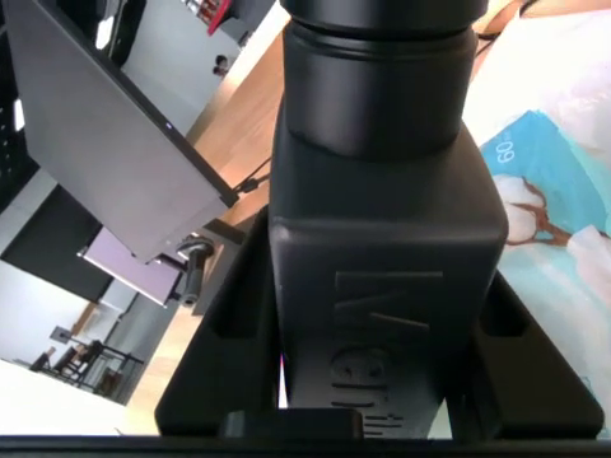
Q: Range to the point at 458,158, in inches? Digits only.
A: 2.8
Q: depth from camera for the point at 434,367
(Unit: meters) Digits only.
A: 0.081
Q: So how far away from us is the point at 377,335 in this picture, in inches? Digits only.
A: 3.0
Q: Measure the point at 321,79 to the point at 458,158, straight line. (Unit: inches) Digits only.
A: 1.1
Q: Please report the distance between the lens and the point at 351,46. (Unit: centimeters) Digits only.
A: 6.0
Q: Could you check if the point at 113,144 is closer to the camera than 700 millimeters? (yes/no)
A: Yes
